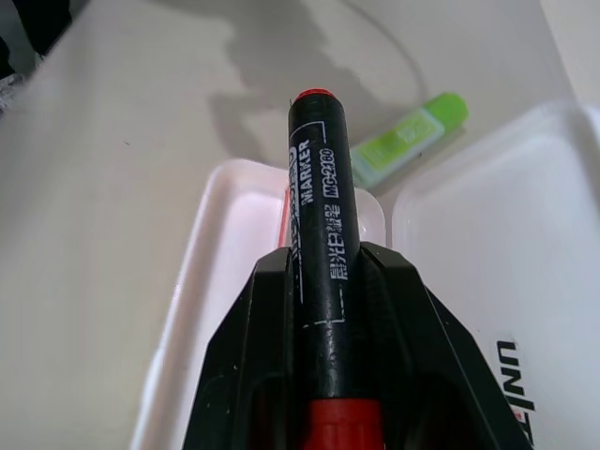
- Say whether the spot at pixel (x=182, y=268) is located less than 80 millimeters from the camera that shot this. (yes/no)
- no
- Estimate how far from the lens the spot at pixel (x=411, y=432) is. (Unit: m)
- 0.061 meters
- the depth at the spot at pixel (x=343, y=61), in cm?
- 32.2 centimeters
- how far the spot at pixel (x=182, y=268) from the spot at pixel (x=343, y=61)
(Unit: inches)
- 9.2 inches
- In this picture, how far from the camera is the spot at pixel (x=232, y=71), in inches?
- 11.2 inches
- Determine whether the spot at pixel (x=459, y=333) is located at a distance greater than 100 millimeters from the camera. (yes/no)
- no
